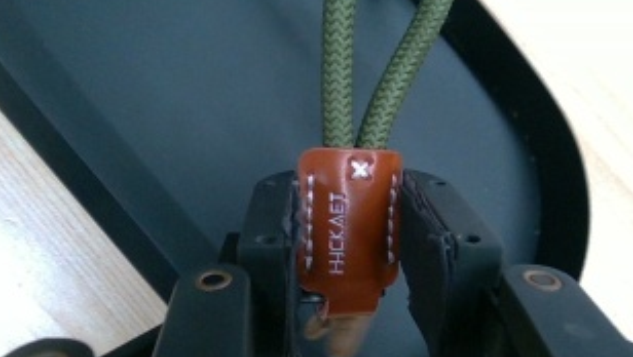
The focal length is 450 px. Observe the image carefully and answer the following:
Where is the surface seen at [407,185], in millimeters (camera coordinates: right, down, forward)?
(18, 1, 90)

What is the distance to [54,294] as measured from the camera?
17.7cm

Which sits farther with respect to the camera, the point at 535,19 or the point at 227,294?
the point at 535,19

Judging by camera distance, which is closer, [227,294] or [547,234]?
[227,294]

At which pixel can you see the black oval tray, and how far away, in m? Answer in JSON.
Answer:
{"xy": [83, 68], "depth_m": 0.182}

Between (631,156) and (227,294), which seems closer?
(227,294)

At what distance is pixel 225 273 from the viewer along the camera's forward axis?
7.0 cm

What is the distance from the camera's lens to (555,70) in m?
0.193

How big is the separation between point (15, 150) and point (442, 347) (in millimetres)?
181

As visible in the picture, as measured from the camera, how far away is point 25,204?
178 millimetres

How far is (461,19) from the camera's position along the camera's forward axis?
0.173m

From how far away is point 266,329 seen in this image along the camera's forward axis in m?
0.074

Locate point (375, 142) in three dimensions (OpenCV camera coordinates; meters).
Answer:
(0.012, -0.007, 0.092)

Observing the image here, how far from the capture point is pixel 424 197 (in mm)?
85

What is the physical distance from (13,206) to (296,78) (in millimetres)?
126

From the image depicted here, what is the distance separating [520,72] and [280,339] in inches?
5.43

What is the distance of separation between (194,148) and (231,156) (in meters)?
0.016

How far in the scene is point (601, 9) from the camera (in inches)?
7.66
